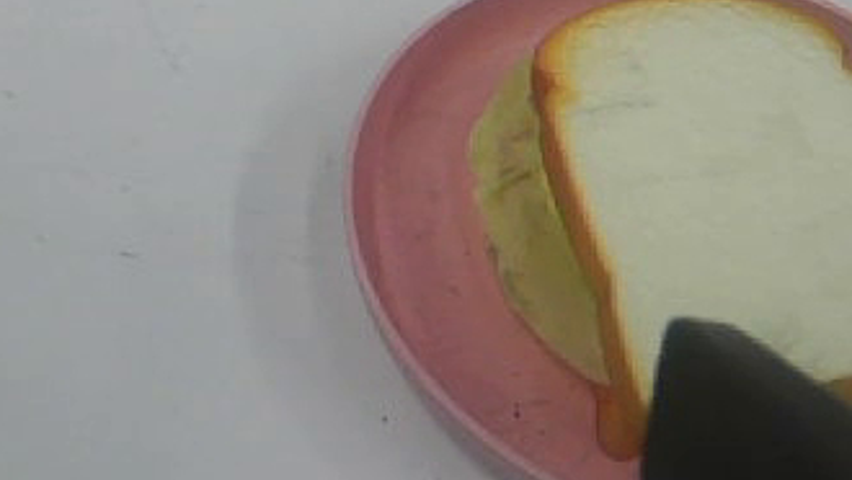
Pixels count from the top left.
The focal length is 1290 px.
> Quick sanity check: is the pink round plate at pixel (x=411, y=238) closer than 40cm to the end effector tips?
Yep.
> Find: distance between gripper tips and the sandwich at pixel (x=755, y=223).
277mm from the fingertips.
